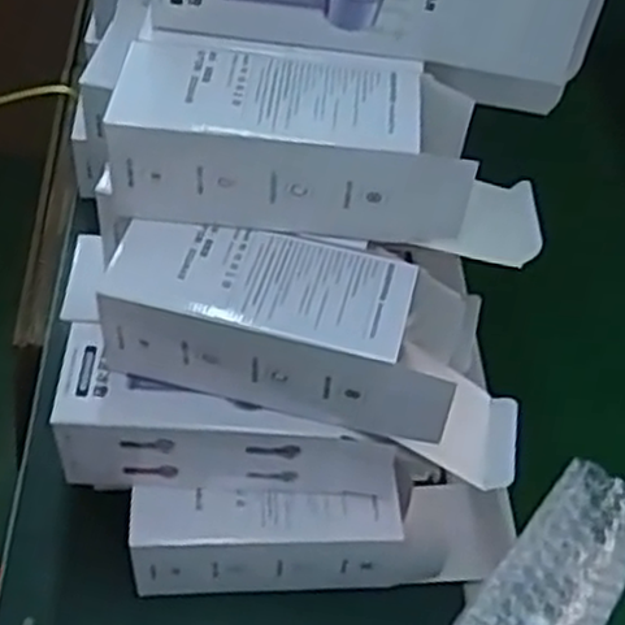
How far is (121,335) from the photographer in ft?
1.680

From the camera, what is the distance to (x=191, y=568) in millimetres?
578

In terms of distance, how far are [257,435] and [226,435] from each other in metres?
0.017

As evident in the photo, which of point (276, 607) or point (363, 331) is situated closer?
point (363, 331)

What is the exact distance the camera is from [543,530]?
22.24 inches

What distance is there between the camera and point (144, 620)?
604 mm

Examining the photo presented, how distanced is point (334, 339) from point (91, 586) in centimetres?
26.2

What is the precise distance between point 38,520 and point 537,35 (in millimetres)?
428

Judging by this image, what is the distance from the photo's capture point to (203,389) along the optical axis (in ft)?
1.757

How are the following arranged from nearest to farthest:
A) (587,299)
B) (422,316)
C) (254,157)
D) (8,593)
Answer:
(254,157) < (422,316) < (8,593) < (587,299)

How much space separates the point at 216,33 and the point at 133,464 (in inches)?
9.94

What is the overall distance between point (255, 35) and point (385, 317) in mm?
172

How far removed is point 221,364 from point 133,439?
0.222 ft

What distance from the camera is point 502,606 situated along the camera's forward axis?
542 millimetres

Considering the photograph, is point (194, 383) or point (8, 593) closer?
point (194, 383)

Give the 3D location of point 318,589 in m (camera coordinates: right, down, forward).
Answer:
(0.003, 0.173, 0.608)

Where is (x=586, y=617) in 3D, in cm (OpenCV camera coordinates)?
(15.3, 17.0, 55.1)

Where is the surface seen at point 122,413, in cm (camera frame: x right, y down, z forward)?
(-10.6, 5.7, 52.8)

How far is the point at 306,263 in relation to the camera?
510 millimetres

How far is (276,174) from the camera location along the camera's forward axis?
48.7 cm

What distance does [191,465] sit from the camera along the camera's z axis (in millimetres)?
559

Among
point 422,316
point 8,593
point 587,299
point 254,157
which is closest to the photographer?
point 254,157

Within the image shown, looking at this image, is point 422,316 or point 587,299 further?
point 587,299
